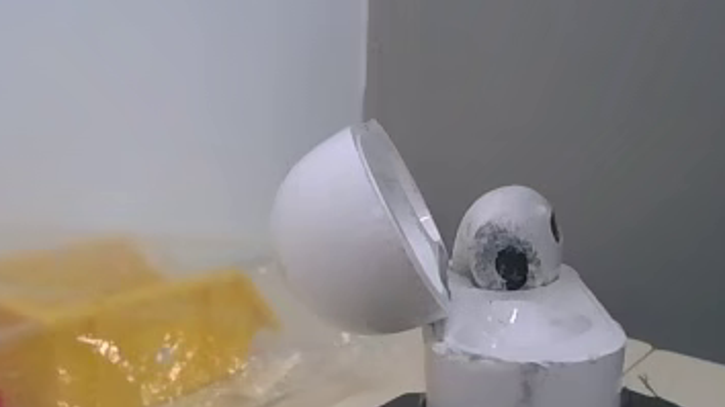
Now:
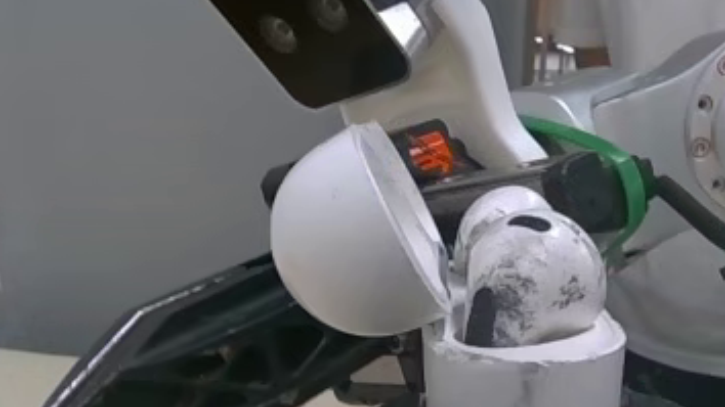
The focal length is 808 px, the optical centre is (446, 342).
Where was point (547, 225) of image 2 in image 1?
moved
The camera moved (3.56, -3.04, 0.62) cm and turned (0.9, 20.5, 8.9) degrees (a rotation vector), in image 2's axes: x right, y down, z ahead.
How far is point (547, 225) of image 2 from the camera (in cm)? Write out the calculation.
In image 1: it moved, so can't triangulate
Estimated depth ≈ 8.0 cm
